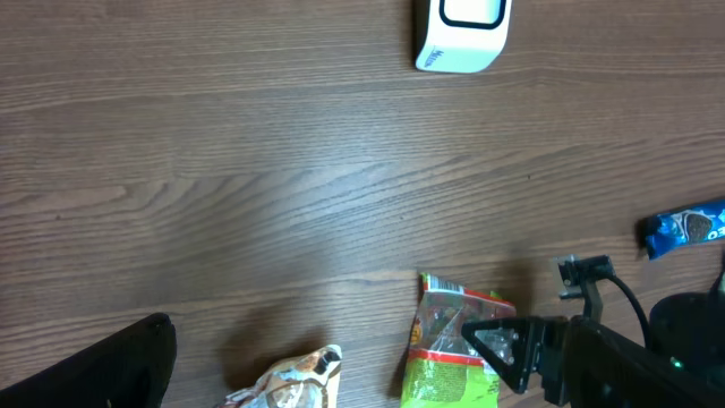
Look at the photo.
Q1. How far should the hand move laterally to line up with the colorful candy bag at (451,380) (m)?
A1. 0.092 m to the right

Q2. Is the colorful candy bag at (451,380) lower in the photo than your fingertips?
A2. yes

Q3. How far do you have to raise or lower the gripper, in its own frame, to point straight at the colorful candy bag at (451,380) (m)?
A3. 0.265 m down

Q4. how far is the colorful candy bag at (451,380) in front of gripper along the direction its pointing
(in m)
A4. 0.196 m

